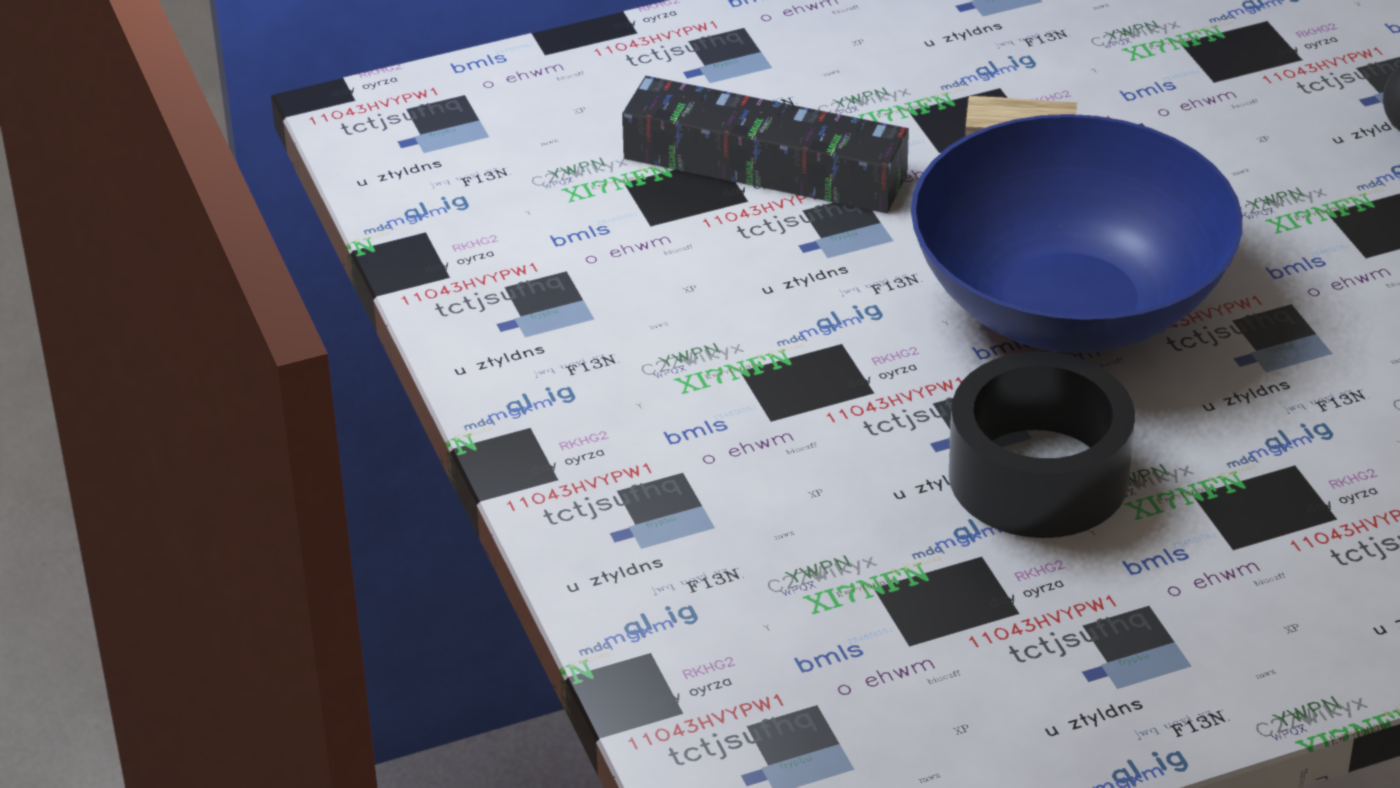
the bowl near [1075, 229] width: 19 cm
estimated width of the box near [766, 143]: 5 cm
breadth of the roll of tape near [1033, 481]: 10 cm
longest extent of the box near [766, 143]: 18 cm
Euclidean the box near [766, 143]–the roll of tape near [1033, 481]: 34 cm
